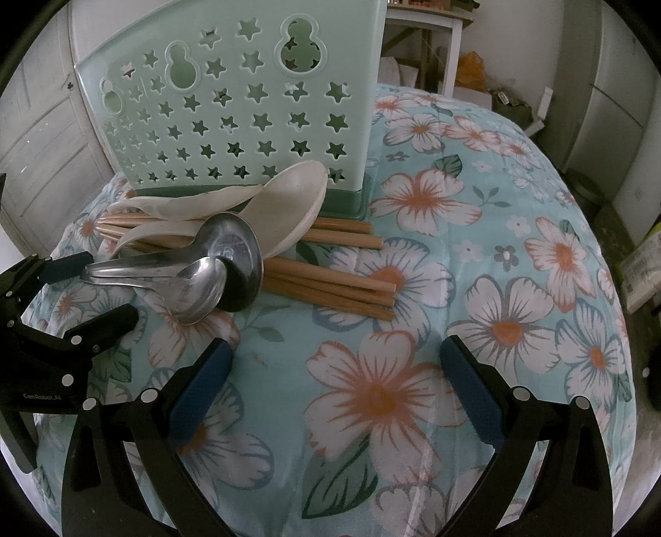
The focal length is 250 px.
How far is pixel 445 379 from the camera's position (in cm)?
9.2

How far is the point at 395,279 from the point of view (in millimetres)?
120

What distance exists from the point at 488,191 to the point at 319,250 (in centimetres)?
12.7

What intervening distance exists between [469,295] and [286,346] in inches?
3.50

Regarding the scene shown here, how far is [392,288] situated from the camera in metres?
0.114

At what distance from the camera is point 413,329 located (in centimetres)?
10.5

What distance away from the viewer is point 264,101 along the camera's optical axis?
87mm

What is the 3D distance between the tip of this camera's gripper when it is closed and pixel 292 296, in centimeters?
3.8

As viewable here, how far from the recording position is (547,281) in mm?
110

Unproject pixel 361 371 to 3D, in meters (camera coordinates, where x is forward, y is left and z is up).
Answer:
(0.096, -0.009, -0.039)

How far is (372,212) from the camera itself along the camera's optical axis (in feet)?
0.483

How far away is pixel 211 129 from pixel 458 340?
146 millimetres

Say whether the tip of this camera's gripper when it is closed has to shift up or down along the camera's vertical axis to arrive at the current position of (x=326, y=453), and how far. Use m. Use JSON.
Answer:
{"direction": "down", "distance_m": 0.030}

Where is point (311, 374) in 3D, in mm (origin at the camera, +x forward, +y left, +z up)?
(94, 10, -40)

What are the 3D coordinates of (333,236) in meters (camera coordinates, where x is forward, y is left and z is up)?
(0.129, 0.002, 0.019)

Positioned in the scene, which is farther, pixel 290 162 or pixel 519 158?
pixel 519 158

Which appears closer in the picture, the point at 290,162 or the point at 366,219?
the point at 290,162

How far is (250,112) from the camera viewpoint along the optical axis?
0.092m

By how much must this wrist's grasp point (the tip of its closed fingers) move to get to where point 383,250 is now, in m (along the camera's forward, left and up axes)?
(0.001, -0.022, 0.048)

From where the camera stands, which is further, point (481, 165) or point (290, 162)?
point (481, 165)

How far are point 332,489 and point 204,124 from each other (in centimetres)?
16.6

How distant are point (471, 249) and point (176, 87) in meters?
0.173

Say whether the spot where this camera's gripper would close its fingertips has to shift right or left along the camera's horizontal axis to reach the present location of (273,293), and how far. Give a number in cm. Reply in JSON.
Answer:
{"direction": "left", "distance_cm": 3.0}

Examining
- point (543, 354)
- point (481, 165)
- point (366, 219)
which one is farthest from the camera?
point (481, 165)

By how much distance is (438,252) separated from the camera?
0.128 meters

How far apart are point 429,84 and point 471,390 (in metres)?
1.682

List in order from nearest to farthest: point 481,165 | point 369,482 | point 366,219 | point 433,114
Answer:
point 369,482, point 366,219, point 481,165, point 433,114
